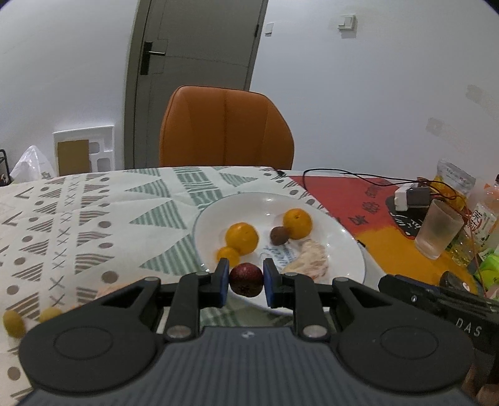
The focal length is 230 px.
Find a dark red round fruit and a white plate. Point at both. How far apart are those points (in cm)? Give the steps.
Dark red round fruit: at (245, 276), depth ≈ 12.5 cm
White plate: at (262, 210), depth ≈ 33.4 cm
Gap in the image plane ≈ 4.2 cm
Depth gap = 33.4 - 12.5 = 20.9 cm
Straight-line distance = sqrt(gap in the image plane^2 + depth gap^2) = sqrt(4.2^2 + 20.9^2) = 21.3 cm
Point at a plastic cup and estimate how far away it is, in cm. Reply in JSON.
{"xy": [442, 223], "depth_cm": 32.2}
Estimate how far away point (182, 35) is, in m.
1.169
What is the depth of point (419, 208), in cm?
49.6
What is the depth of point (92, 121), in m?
1.215
